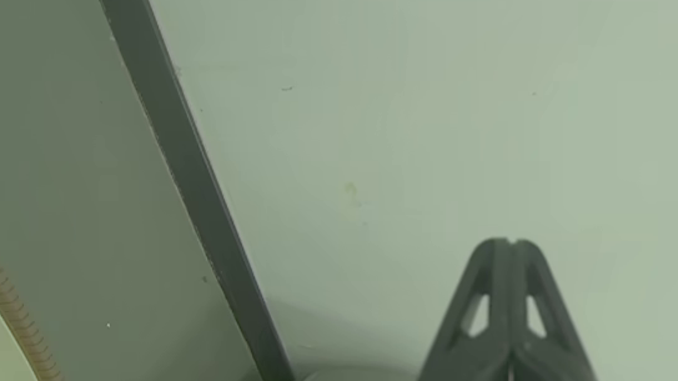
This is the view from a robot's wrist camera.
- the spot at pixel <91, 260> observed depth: 0.65 m
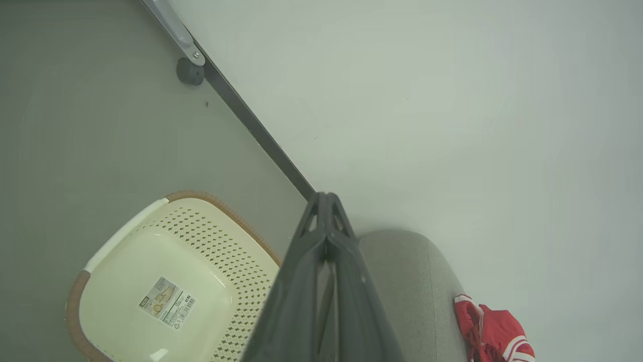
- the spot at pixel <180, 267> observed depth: 0.46 m
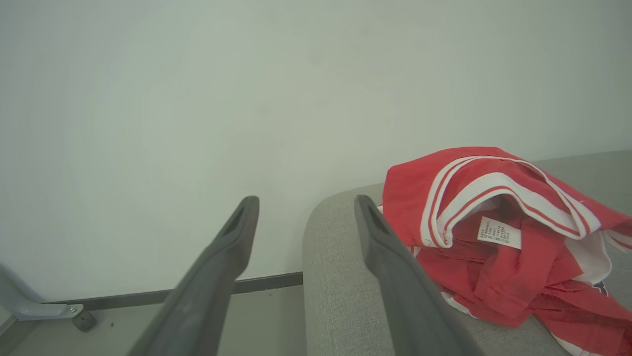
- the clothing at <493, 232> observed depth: 0.20 m
